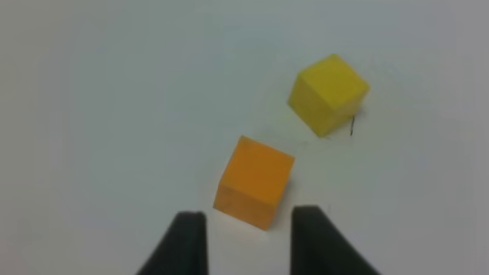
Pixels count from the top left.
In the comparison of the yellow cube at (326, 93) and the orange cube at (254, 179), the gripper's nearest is the orange cube.
